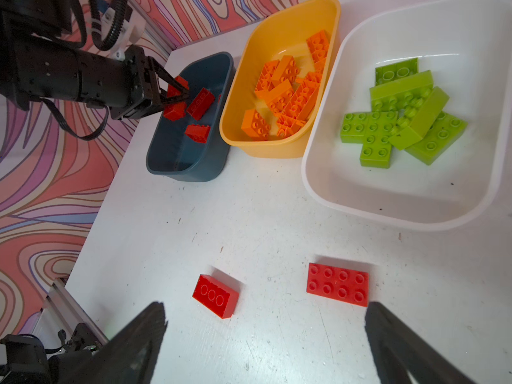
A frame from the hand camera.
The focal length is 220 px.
[request] If a wiper moved rightward across the whole photo, which would it pass later, the upturned brick seen at (216, 296) or the studs-up brick seen at (338, 284)?
[reply] The studs-up brick.
[request] Suppose a robot labels objects in order along a horizontal pass, and the upturned brick seen at (216, 296) gets an earlier label than the studs-up brick seen at (338, 284). Did it start at the left or right?
[reply] Left.
